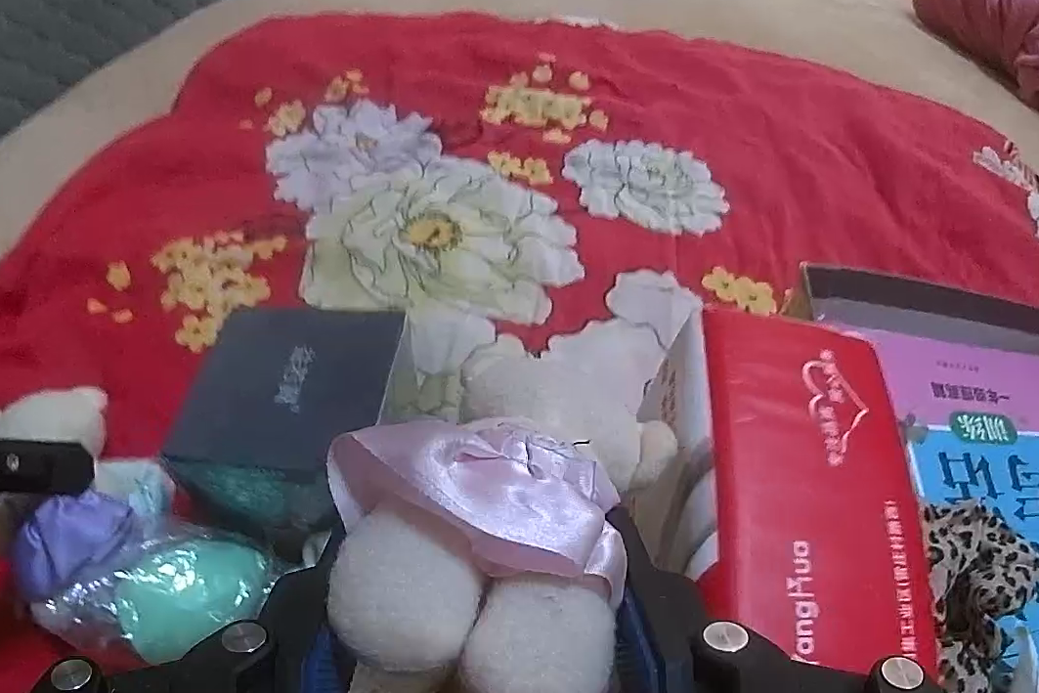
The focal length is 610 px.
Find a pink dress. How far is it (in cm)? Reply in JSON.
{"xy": [475, 528], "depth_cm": 9.0}
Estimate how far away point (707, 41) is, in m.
0.528
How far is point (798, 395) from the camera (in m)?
0.150
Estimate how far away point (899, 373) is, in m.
0.253
